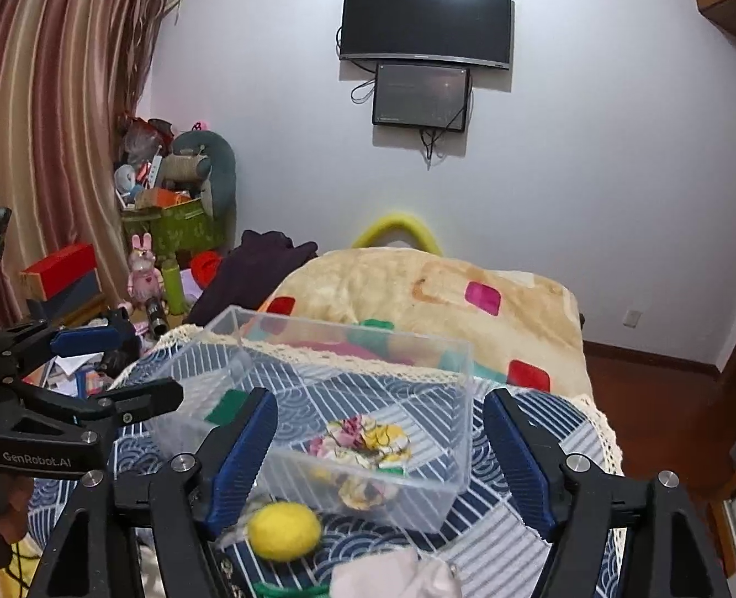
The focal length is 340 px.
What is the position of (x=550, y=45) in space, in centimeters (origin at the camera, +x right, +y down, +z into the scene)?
(76.7, -110.3, 100.4)

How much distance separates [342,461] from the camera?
0.242m

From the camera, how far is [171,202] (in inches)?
54.90

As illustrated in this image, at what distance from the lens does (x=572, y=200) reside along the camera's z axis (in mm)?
1281

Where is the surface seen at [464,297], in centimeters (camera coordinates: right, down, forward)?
(21.3, -0.4, 73.4)

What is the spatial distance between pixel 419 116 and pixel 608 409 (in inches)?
60.23

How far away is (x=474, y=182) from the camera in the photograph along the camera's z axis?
139.0 centimetres

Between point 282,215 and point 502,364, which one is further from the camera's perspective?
point 282,215

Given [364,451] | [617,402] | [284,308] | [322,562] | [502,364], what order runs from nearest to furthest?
[322,562] < [364,451] < [502,364] < [284,308] < [617,402]

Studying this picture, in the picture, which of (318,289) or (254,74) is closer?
(318,289)

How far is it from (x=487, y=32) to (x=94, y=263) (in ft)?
5.686

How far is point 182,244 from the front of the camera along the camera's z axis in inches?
58.40

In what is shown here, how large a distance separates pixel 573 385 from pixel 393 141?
1.254 meters

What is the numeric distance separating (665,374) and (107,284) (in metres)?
3.182

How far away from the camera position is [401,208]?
1.538 m

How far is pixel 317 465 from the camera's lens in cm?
18.3

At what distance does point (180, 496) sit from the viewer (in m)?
0.057

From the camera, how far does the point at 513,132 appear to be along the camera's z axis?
4.073 feet

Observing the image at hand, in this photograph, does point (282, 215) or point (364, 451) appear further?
point (282, 215)

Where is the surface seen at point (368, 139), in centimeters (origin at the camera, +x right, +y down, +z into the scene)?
(-0.1, -72.3, 143.8)

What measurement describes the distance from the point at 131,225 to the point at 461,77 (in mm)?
1698

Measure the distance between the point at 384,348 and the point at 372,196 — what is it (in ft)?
4.367

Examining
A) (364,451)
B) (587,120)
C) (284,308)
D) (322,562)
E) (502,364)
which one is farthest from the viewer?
(587,120)
